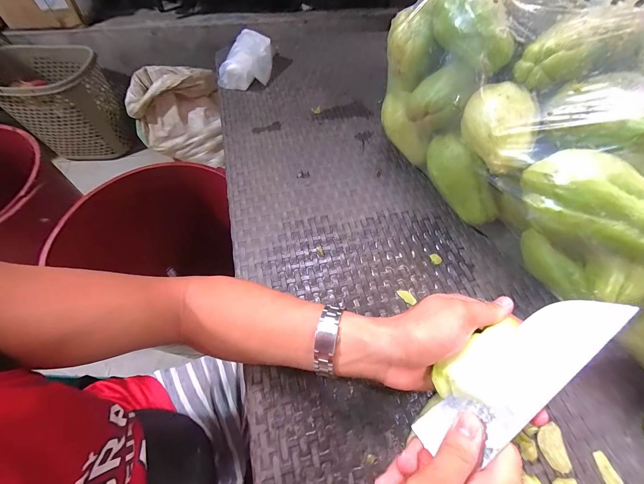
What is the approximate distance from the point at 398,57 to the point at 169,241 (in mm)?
698

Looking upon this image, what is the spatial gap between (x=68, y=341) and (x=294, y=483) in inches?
9.41

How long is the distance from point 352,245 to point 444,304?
0.194 metres

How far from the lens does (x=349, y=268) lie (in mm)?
397

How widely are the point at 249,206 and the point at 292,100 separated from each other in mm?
273

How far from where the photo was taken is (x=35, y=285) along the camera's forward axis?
0.667ft

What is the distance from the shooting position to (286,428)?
296 mm

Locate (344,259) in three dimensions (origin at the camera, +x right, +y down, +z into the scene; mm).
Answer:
(33, 26, 402)

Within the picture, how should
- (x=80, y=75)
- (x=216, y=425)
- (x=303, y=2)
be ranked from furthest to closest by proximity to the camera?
(x=303, y=2)
(x=80, y=75)
(x=216, y=425)

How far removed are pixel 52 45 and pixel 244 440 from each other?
5.242 ft

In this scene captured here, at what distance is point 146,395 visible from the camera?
0.447m

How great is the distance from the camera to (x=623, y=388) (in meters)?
0.309

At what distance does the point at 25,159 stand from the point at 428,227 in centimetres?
110.1

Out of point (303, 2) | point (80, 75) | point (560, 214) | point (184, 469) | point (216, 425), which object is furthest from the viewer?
point (303, 2)

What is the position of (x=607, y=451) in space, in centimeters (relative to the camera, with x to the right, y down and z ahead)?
(29.7, 21.8, 28.9)

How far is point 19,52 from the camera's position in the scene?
1115 mm

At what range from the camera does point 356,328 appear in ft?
0.808

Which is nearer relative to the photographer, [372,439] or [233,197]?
[372,439]

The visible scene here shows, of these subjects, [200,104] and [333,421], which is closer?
[333,421]

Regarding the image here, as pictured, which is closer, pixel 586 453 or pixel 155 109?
pixel 586 453

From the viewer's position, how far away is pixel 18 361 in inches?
7.49

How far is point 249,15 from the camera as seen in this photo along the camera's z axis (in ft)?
4.153

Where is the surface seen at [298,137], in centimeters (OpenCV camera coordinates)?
(-4.5, -19.5, 51.8)
